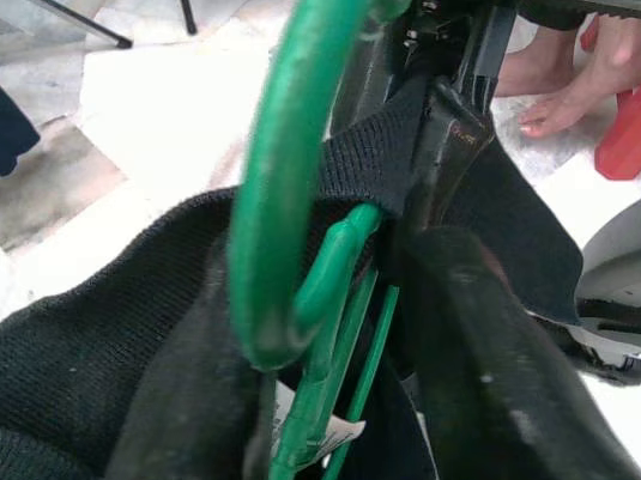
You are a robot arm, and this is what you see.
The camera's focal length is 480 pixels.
Please report the distance between the lens and the surface at 153,10. Approximately 1.156 m.
Please report the distance between the lens and the surface at 239,357. Approximately 0.064 m.
Please report the distance between the lens and the surface at 56,328. Approximately 0.095 m.
Please report the distance between the lens and the surface at 393,129. Approximately 0.101 m.
Please report the distance between the lens and the surface at 103,190. Approximately 0.990 m.
